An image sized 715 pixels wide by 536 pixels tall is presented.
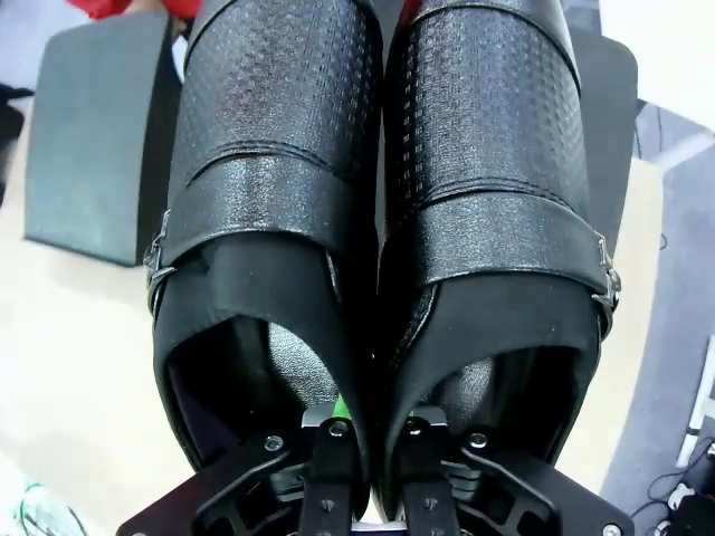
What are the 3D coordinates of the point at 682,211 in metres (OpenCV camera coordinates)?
(0.923, -0.182, 0.881)

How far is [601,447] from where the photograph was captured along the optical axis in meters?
0.318

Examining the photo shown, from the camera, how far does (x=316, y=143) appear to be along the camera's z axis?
10.6 cm

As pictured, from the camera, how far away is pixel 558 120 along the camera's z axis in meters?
0.107

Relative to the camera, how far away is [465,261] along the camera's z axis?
92mm

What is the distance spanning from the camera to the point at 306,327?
92 mm

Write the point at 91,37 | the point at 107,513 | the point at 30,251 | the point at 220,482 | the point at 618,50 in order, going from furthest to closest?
1. the point at 30,251
2. the point at 107,513
3. the point at 91,37
4. the point at 618,50
5. the point at 220,482

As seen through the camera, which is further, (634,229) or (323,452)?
(634,229)

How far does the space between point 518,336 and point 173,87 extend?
1.234 feet

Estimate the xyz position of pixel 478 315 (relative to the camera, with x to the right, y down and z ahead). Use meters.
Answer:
(0.027, 0.009, 0.088)

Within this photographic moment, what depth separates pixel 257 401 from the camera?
5.11 inches

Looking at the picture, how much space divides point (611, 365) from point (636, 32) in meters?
0.379

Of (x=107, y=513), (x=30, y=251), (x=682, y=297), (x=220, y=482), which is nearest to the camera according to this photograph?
(x=220, y=482)

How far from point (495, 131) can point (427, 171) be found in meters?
0.022

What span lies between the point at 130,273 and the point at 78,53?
0.259 metres

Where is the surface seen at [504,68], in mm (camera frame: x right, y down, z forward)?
(44, -62, 105)

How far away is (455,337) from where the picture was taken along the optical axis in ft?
0.292

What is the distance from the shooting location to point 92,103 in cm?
31.8

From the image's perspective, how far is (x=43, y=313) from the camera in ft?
1.418

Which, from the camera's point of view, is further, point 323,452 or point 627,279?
point 627,279

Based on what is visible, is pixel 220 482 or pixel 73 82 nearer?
pixel 220 482

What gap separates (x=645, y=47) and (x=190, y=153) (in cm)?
49.3

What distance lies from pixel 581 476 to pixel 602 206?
259 mm
